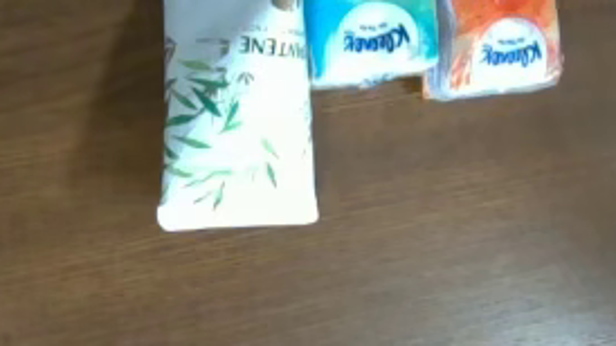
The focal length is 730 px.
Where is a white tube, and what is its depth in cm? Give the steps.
Location: (234, 82)
Opposite edges: (167, 48), (304, 48)
Span in pixels = 304 - 167 = 137 px
Physical span ~ 5.2 cm
Depth = focal length * physical span / span in pixels = 730 * 5.2 / 137 = 27.7 cm
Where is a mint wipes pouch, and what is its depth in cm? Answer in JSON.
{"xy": [369, 3], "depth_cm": 28.0}
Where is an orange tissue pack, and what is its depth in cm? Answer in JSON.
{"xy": [500, 48], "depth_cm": 29.1}
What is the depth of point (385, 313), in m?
0.326
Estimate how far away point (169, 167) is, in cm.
26.6
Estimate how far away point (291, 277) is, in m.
0.316
